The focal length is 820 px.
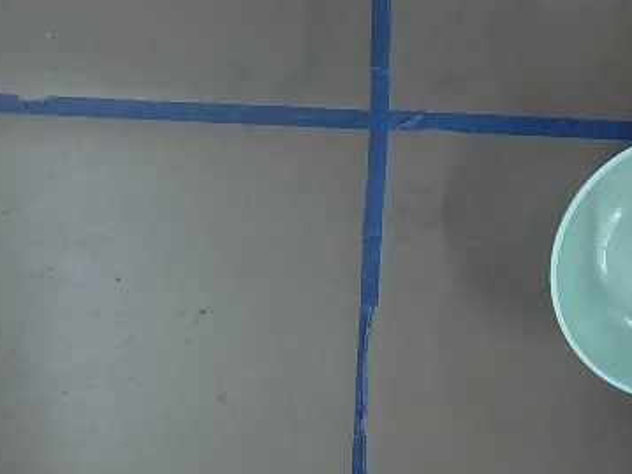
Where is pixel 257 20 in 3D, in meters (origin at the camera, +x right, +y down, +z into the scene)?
(-0.030, -0.112, 0.440)

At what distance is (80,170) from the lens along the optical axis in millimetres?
462

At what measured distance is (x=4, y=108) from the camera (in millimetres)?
459

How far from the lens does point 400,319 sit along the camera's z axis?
1.514ft

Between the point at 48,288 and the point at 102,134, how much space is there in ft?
0.305

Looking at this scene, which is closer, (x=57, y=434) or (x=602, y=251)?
(x=602, y=251)

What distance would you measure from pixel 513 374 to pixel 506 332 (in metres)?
0.026

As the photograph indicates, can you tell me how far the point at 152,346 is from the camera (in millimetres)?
477

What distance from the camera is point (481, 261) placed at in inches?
17.78

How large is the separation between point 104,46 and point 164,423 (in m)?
0.213

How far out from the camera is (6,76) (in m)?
0.456

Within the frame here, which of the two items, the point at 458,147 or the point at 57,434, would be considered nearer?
the point at 458,147

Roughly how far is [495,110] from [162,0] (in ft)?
0.600

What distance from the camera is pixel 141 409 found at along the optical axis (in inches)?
19.07

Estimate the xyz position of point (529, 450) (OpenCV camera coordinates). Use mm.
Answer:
(125, 126, 469)

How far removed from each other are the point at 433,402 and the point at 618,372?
11.1 centimetres

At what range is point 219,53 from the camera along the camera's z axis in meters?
0.444

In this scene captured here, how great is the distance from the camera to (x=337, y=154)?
0.448m

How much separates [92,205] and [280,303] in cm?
11.6

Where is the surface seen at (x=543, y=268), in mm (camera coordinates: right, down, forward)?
(127, 17, 450)

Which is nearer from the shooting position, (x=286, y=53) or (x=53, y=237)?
(x=286, y=53)
